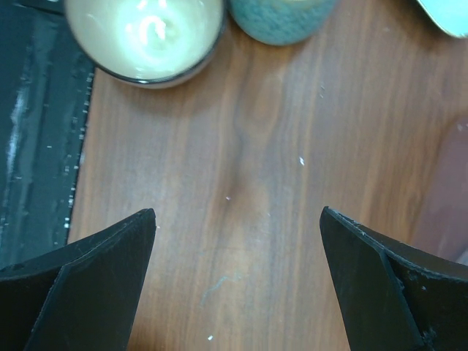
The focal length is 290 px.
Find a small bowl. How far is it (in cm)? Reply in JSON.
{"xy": [153, 44], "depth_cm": 28.4}
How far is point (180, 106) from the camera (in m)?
0.299
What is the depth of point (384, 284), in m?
0.084
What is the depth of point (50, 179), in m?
0.289
